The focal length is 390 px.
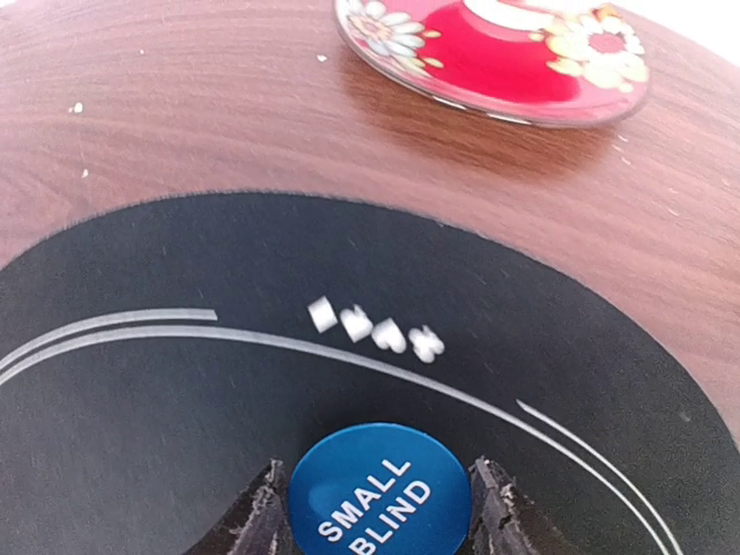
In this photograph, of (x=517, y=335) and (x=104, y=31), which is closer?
(x=517, y=335)

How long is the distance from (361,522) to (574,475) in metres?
0.068

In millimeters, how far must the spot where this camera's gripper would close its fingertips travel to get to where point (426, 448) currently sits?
16

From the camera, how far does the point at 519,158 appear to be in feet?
0.467

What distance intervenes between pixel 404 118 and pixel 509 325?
0.293 ft

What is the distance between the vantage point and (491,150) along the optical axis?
143 mm

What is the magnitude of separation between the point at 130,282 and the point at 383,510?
0.370ft

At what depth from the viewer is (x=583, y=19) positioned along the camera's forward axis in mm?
164

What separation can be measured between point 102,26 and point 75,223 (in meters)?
0.171

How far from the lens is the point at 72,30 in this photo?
7.46 inches

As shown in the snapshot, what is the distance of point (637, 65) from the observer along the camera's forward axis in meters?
0.144

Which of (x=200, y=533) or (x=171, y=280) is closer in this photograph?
(x=200, y=533)

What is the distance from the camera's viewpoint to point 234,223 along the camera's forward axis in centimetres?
13.0

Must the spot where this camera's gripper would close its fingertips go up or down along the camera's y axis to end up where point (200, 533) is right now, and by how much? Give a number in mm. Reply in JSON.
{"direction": "down", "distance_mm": 26}

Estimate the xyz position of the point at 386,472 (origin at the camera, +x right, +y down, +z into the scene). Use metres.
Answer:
(0.003, 0.049, 0.089)

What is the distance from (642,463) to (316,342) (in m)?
0.118

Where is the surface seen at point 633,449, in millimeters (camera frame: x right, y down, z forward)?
(87, 59, 104)

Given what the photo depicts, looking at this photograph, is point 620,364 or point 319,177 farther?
point 319,177

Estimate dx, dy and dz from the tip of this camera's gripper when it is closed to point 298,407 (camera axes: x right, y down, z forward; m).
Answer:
(-0.024, -0.015, 0.018)

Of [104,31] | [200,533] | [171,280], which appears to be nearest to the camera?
[200,533]

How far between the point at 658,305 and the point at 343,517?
131mm

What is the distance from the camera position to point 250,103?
15.2 centimetres

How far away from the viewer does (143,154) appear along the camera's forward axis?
0.145 meters

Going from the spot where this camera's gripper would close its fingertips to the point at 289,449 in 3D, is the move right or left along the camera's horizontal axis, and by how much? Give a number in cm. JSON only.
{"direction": "left", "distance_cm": 2.7}

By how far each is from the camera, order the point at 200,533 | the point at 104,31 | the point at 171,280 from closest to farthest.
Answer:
the point at 200,533 < the point at 171,280 < the point at 104,31

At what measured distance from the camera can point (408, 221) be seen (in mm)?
130

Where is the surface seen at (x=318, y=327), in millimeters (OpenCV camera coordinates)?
(-17, 16, 118)
